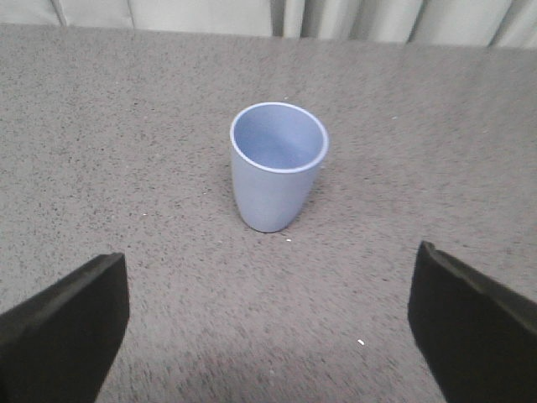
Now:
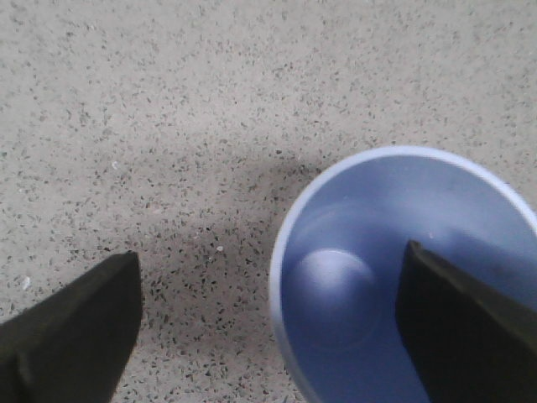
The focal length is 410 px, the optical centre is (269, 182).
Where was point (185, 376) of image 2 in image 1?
[191, 239]
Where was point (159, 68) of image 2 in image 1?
[180, 118]
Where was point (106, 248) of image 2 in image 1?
[152, 188]
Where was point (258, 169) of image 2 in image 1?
[229, 158]
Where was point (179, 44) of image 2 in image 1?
[190, 109]
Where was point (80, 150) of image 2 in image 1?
[140, 149]
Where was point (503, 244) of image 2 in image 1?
[314, 135]
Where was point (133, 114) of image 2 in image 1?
[167, 135]
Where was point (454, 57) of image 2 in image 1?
[329, 117]
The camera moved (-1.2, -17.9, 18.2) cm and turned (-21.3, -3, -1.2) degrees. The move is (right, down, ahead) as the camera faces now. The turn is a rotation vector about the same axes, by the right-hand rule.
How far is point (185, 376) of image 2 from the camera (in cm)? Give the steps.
Same point in image 1: (191, 239)
Lens distortion: small
Corrected for the turn = (191, 239) rotated by (21.3, 3, 1.2) degrees = (212, 83)
Disparity in y = 83 - 376 = -293 px
Pixels from centre = 83 - 182 = -99 px
Depth = (focal length * move down - pixels from centre * move ahead) / disparity = (410 * (-17.9) - (-99) * 18.2) / (-293) = (-7339 - (-1801.8)) / (-293) = -5537.2 / (-293) = 18.9 cm
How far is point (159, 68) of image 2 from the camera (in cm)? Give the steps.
Same point in image 1: (180, 118)
Lens distortion: small
Corrected for the turn = (180, 118) rotated by (21.3, 3, 1.2) degrees = (195, -57)
Disparity in y = -57 - 68 = -125 px
Pixels from centre = -57 - 182 = -239 px
Depth = (focal length * move down - pixels from centre * move ahead) / disparity = (410 * (-17.9) - (-239) * 18.2) / (-125) = (-7339 - (-4349.8)) / (-125) = -2989.2 / (-125) = 23.9 cm
